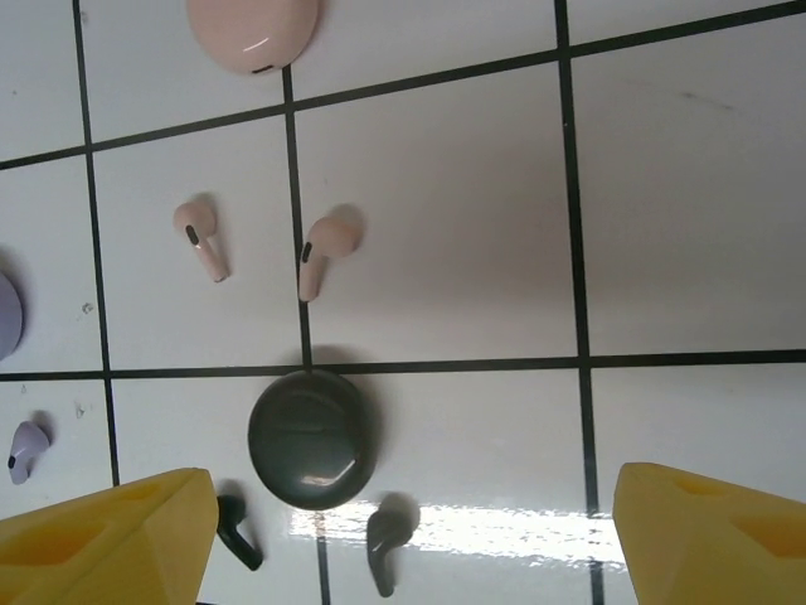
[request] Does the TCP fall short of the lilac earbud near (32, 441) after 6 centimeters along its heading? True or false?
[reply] true
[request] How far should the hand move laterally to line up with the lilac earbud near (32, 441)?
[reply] My estimate is 0.171 meters to the left.
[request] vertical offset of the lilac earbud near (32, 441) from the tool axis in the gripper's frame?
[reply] Move 0.082 meters down.
